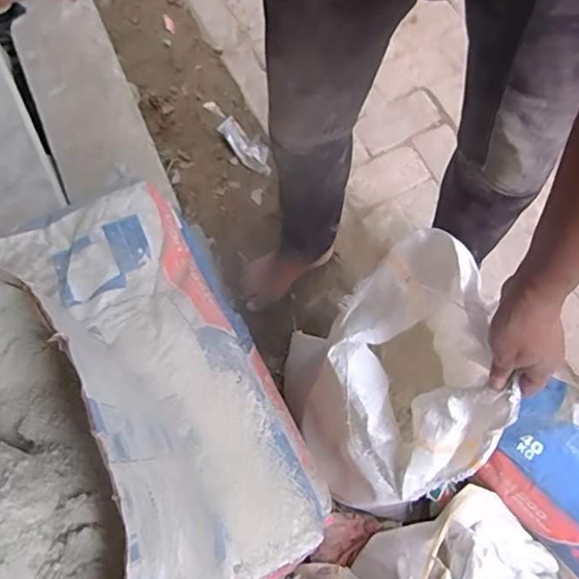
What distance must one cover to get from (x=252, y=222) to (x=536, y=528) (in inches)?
30.30

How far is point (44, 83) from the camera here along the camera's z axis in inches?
46.24

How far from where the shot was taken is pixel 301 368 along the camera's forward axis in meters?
1.026

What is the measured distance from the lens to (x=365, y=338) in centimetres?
70.8

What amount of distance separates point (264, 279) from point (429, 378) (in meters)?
0.385

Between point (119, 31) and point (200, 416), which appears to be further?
point (119, 31)

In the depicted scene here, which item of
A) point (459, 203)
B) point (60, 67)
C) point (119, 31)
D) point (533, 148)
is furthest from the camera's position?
point (119, 31)

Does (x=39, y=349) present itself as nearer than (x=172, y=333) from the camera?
Yes

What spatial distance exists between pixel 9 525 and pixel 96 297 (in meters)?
0.439

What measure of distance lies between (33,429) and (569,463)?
78.5 cm

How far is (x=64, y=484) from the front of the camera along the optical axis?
0.392 m

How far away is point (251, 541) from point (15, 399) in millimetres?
368

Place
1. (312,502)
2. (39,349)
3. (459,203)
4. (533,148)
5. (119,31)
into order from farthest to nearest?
1. (119,31)
2. (459,203)
3. (312,502)
4. (533,148)
5. (39,349)

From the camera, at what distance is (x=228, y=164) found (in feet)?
4.090

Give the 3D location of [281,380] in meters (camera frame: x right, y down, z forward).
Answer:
(-0.016, 0.173, 1.079)

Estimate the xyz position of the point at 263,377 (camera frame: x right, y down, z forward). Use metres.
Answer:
(-0.042, 0.142, 0.914)

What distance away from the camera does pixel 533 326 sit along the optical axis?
512 millimetres

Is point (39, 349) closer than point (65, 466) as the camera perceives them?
No

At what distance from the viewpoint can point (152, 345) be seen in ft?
2.406

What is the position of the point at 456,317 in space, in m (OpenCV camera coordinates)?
(0.223, 0.037, 0.753)

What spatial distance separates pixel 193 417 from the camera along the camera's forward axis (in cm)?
71.4

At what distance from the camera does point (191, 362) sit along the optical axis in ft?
2.439

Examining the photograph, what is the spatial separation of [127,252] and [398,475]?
1.531 ft
